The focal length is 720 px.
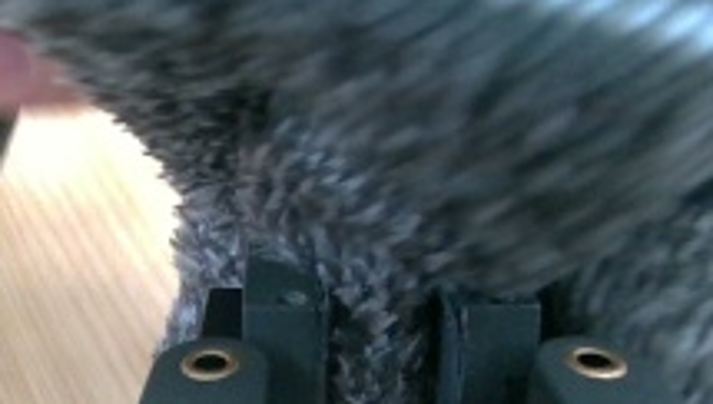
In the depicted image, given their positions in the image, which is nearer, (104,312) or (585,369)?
(585,369)

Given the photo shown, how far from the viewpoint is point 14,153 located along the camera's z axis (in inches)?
9.27

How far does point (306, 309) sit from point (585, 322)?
0.116 ft

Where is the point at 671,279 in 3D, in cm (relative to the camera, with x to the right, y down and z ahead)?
(3.6, 0.9, 8.5)

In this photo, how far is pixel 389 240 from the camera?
0.082m

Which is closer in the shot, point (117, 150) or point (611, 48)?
point (611, 48)

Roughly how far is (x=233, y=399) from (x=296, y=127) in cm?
3.0

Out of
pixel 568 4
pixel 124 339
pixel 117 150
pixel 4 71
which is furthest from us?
pixel 117 150

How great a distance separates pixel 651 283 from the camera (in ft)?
0.281

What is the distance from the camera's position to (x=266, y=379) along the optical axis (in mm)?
68

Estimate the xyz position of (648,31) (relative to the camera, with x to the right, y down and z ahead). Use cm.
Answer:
(2.4, -1.4, 6.3)

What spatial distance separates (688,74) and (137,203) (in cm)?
18.7

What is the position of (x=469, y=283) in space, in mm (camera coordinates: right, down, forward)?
(13, 9, 83)

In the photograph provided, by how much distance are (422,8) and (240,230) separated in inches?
1.51

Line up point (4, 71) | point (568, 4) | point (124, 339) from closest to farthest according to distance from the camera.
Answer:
point (568, 4) → point (4, 71) → point (124, 339)

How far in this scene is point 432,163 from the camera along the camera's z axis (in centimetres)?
7.5

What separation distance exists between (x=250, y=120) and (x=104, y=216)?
15.5 cm

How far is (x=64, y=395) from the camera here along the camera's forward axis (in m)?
0.184

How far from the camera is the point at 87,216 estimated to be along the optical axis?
220 millimetres

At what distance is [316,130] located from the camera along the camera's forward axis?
78 mm

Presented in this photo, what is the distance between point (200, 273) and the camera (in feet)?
0.310

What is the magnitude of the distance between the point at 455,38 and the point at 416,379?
0.041 meters

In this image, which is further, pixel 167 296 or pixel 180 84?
pixel 167 296
